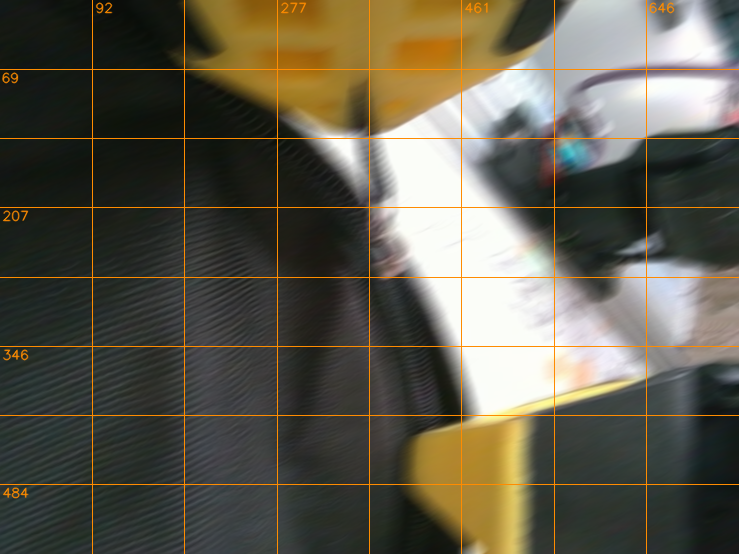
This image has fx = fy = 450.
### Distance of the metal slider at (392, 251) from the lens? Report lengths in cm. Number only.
11.5

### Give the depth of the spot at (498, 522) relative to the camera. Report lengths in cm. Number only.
9.9

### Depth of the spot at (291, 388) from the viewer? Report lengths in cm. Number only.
11.8

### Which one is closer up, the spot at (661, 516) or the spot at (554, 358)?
spot at (661, 516)

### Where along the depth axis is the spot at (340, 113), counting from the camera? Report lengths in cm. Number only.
8.2

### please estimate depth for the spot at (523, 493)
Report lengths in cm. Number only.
9.8

